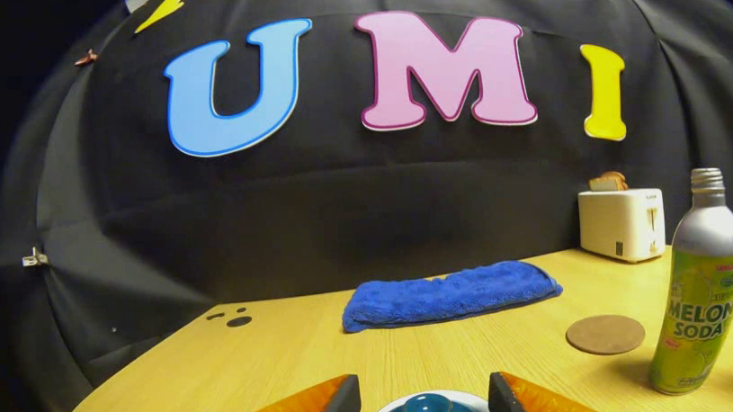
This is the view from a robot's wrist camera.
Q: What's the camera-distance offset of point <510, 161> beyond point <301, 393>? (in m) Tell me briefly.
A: 0.467 m.
